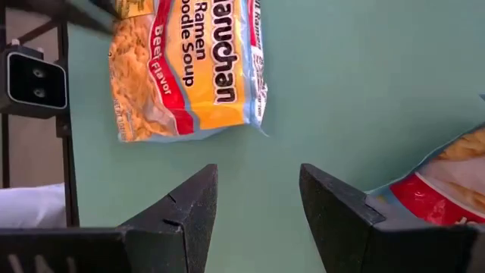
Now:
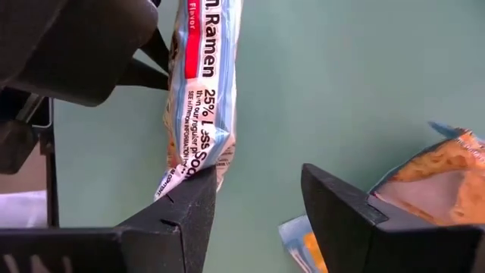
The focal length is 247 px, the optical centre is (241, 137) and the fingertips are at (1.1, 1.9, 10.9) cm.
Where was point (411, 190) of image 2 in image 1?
[460, 171]
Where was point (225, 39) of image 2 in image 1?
out of view
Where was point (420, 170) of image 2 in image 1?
[473, 148]
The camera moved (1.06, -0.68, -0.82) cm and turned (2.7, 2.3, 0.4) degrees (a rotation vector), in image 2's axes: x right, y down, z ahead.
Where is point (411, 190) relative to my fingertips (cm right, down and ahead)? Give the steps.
Match in image 1: (460, 171)
Lens distortion: small
Without the rotation = (460, 171) rotated by (-2.7, -2.3, -0.4) degrees = (445, 180)
Shift in x = 445 − 411 = 34 px
Pixels from centre = 445 − 241 = 204 px
Depth = (focal length × move right − pixels from centre × move ahead) / shift = (247 × 1.06 − 204 × (-0.82)) / 34 = (261.82 − (-167.28)) / 34 = 429.1 / 34 = 12.6 cm
Right of the camera ≈ 8.8 cm
Down from the camera ≈ 2.8 cm
From the fingertips = (right, down, depth) − fingertips = (8.8, 2.8, 12.6) − (1.1, 1.9, 10.9) = (7.7, 0.9, 1.7) cm
Between the fingers? no
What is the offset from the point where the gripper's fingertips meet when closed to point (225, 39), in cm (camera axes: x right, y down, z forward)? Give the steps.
Match in image 1: out of view, so can't triangulate
Depth ≈ 9.3 cm
Right of the camera = (x − centre x) × depth / focal length = (225 − 241) × 9.3 / 247 = -0.6 cm
Down from the camera = (y − centre y) × depth / focal length = (39 − 137) × 9.3 / 247 = -3.7 cm
From the fingertips = (right, down, depth) − fingertips = (-0.6, -3.7, 9.3) − (1.1, 1.9, 10.9) = (-1.7, -5.6, -1.6) cm
Between the fingers? no
